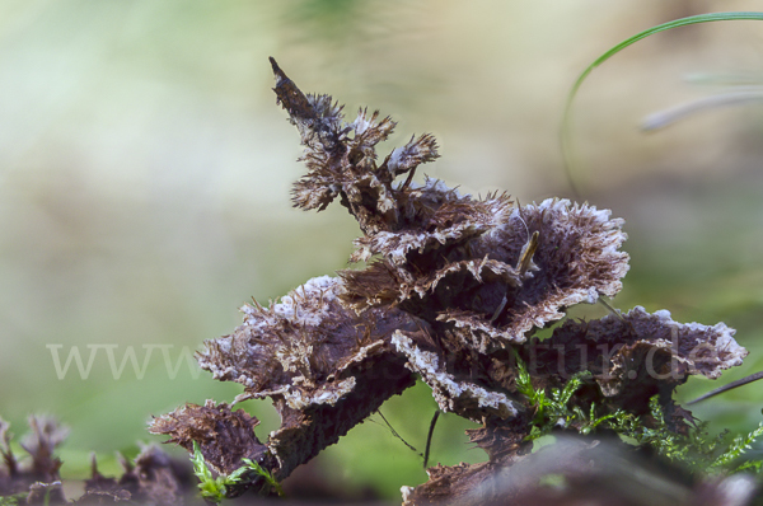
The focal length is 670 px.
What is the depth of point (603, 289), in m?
0.067
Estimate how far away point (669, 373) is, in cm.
6.9
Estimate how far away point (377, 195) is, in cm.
6.8
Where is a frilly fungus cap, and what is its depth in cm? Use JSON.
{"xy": [435, 313], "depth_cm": 7.2}
